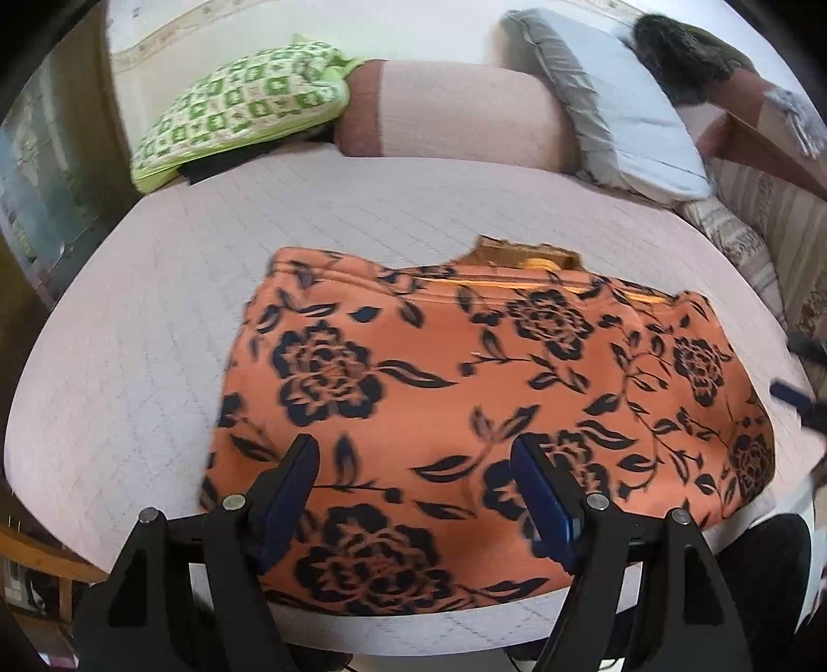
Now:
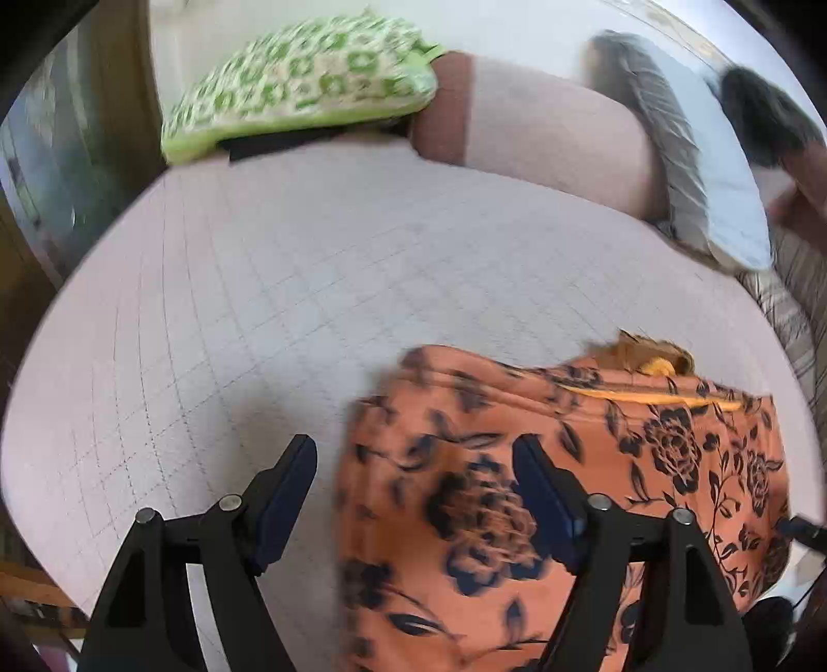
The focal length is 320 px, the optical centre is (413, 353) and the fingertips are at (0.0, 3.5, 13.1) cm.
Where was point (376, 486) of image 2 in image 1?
[242, 346]
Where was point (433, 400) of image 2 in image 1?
[278, 282]
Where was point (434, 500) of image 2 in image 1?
[277, 351]
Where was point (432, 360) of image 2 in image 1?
[279, 256]
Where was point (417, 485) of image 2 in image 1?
[267, 341]
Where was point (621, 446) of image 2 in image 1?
[473, 319]
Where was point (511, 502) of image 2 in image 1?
[347, 357]
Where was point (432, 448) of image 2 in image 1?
[277, 314]
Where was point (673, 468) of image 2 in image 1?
[546, 335]
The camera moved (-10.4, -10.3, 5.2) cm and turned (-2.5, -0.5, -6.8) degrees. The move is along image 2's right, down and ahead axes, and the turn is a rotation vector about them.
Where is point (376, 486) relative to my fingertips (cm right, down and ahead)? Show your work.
Match in image 1: (242, 346)
Lens distortion: too large to triangulate
Estimated depth ≈ 16.5 cm
Right of the camera ≈ -2.1 cm
Down from the camera ≈ 7.3 cm
From the fingertips = (right, down, depth) − fingertips = (-2.1, 7.3, 16.5) − (0.0, 3.5, 13.1) = (-2.1, 3.8, 3.4) cm
Between the fingers? no
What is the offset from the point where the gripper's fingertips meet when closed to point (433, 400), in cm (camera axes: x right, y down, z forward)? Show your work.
Match in image 1: (278, 282)
Lens distortion: small
Corrected for the turn = (278, 282) rotated by (2.5, 0.5, 6.8) degrees = (290, 252)
Parallax in y = 252 − 400 = -148 px
Pixels from centre = 252 − 353 = -101 px
Depth = (focal length × move down − pixels from centre × move ahead) ÷ parallax = (320 × (-10.3) − (-101) × 5.2) ÷ (-148) = (-3296 − (-525.2)) ÷ (-148) = -2770.8 ÷ (-148) = 18.7 cm
Right of the camera = (x − centre x) × depth ÷ focal length = (433 − 413) × 18.7 ÷ 320 = 1.2 cm
Down from the camera = (y − centre y) × depth ÷ focal length = (400 − 353) × 18.7 ÷ 320 = 2.7 cm
From the fingertips = (right, down, depth) − fingertips = (1.2, 2.7, 18.7) − (0.0, 3.5, 13.1) = (1.2, -0.8, 5.6) cm
Between the fingers? no
